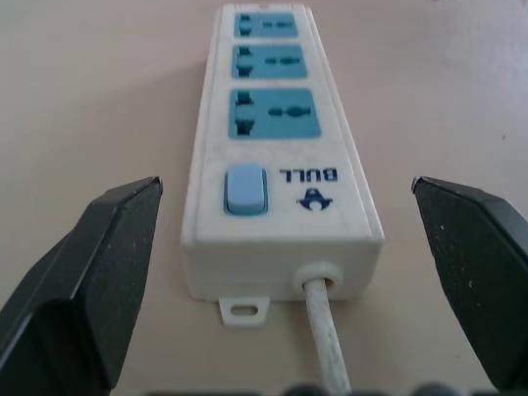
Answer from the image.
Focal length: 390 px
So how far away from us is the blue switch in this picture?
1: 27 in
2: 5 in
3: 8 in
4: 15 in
2: 5 in
